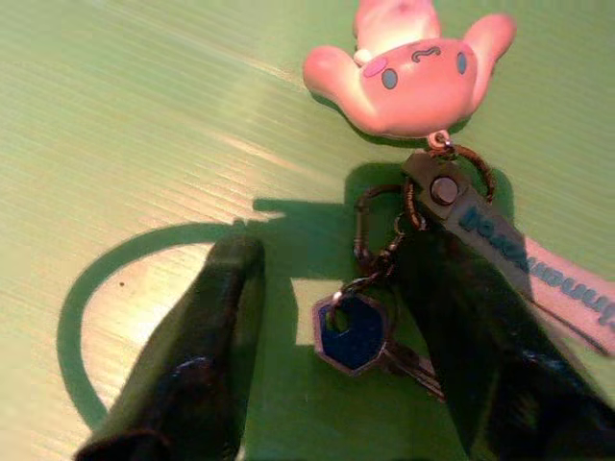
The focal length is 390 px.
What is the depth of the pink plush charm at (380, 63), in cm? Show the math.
Real size ≈ 4.5 cm
Opposite edges: (312, 50), (487, 84)
Apparent size = √((487 - 312)² + (84 - 50)²) = 178 px
Distance = focal length × real size / apparent size = 390 × 4.5 / 178 = 9.9 cm
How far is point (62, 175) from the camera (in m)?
0.110
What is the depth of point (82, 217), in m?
0.108
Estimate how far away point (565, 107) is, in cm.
11.4
